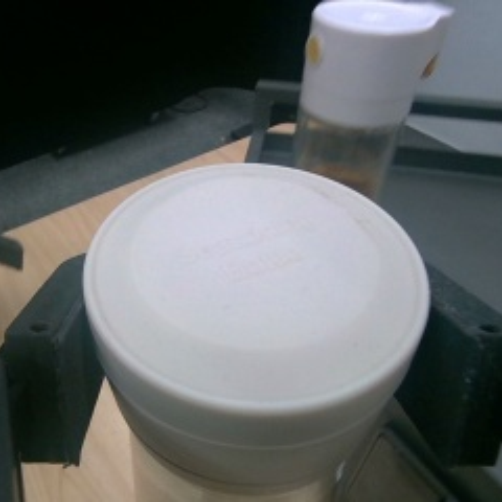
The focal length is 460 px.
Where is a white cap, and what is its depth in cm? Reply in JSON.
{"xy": [258, 283], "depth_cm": 7.1}
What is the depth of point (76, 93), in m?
1.408
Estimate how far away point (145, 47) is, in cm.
144.9
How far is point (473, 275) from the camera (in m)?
0.276
